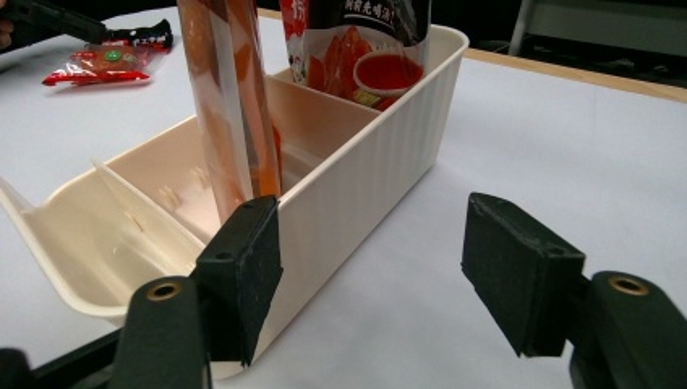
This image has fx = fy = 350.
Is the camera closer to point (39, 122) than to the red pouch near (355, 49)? no
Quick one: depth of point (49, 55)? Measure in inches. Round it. 18 inches
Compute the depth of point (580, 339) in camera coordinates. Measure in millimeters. 66 millimeters
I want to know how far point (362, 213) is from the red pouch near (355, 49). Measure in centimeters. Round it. 10 centimeters
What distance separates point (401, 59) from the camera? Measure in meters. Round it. 0.19 meters
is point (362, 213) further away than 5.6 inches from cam yes
